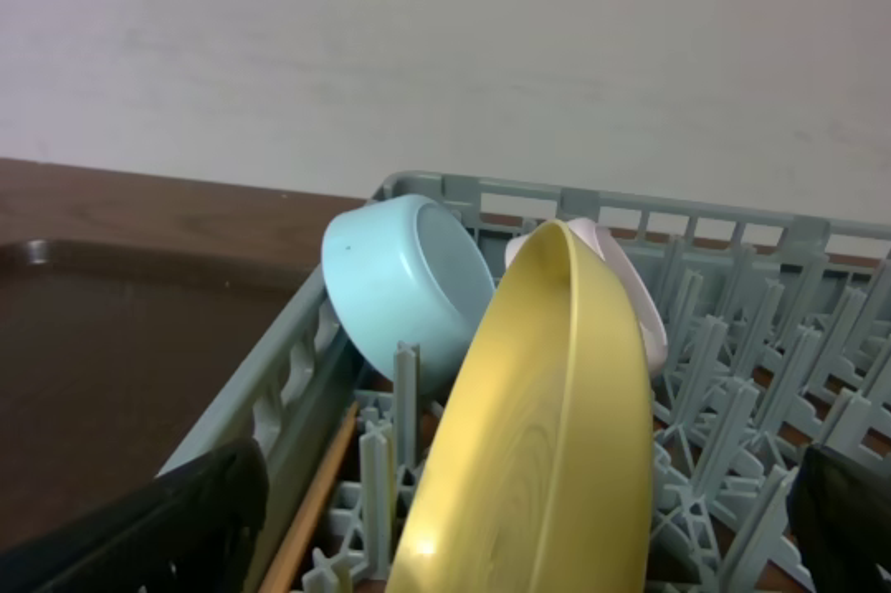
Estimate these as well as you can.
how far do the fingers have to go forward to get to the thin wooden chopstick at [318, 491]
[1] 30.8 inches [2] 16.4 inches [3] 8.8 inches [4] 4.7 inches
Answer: [4]
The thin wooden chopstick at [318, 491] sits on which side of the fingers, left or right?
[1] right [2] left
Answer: [2]
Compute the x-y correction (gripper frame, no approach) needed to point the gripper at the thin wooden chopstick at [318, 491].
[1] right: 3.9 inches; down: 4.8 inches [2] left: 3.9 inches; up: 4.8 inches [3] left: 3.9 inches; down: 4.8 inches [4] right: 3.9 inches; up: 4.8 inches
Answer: [3]
